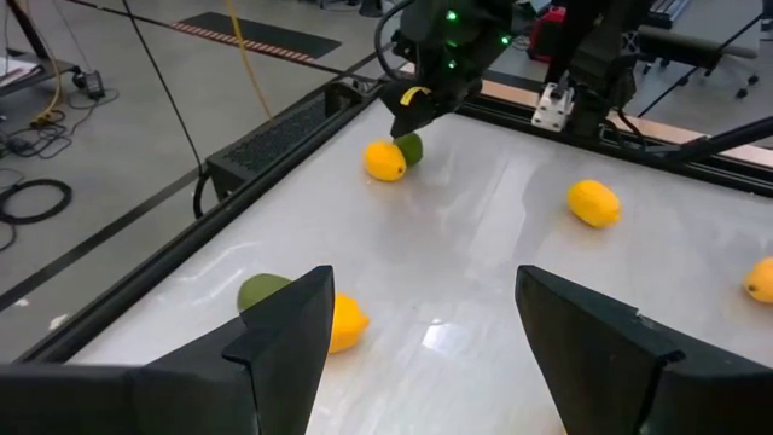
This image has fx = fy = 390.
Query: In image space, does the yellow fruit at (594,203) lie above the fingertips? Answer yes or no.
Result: Yes.
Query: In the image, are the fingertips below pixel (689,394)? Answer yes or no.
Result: No.
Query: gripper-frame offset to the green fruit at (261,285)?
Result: Measured from the fingertips in the gripper's own frame, the green fruit at (261,285) lies 128 millimeters to the left, 122 millimeters down and 219 millimeters forward.
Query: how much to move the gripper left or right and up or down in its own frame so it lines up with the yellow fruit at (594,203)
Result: The gripper should go 243 millimeters to the right and 89 millimeters down.
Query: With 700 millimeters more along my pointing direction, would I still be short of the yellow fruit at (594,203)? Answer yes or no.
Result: no
